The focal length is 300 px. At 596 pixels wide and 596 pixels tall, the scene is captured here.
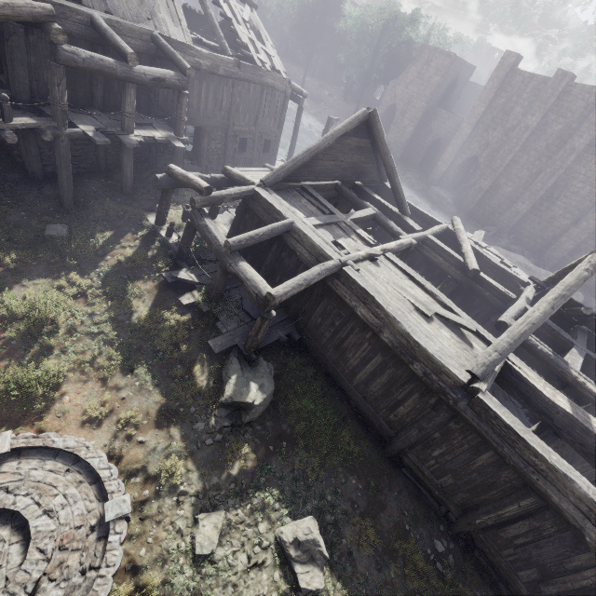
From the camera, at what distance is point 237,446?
303 inches

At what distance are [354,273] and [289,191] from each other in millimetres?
5094

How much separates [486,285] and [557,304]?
4.35 meters

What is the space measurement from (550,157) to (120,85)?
3313cm

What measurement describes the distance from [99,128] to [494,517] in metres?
16.5

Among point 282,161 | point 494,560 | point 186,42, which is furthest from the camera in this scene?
point 282,161

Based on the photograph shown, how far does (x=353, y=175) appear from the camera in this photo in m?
14.4

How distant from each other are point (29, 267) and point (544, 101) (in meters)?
37.4

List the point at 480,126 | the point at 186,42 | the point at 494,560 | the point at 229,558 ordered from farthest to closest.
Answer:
1. the point at 480,126
2. the point at 186,42
3. the point at 494,560
4. the point at 229,558

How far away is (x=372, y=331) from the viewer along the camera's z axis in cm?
864

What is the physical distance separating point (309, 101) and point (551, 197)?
3265cm

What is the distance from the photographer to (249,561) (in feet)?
20.8

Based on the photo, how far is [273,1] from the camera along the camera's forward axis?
43562 mm

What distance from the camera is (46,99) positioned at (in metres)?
10.9

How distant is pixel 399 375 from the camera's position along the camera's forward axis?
8359 millimetres

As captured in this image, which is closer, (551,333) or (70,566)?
(70,566)

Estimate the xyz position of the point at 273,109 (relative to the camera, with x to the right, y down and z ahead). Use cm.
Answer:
(-163, -1246, 1969)

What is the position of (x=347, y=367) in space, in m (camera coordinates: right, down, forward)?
(1.60, 2.23, 9.59)

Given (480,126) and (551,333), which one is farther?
(480,126)

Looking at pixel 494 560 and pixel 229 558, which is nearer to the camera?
pixel 229 558

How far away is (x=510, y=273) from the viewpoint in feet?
44.2

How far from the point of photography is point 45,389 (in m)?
6.96

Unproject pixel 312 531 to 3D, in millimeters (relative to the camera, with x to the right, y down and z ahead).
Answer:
(322, 5208, 6652)
